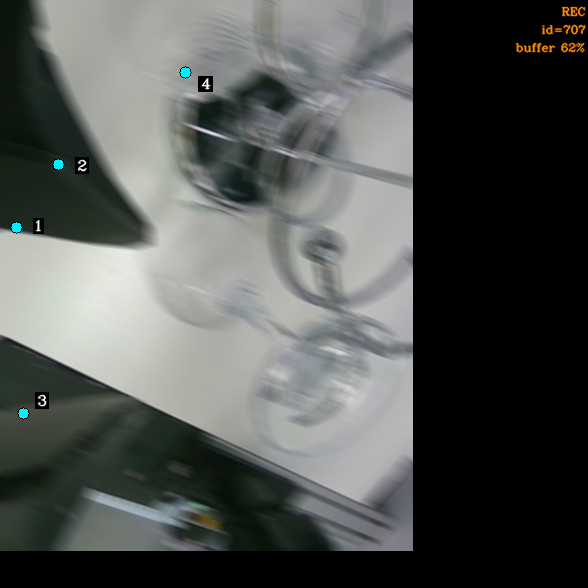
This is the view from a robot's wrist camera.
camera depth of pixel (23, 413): 11.9 cm
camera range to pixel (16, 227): 12.5 cm
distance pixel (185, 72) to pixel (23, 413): 29.2 cm
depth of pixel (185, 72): 34.8 cm
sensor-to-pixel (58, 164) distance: 8.2 cm
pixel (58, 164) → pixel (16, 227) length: 5.0 cm
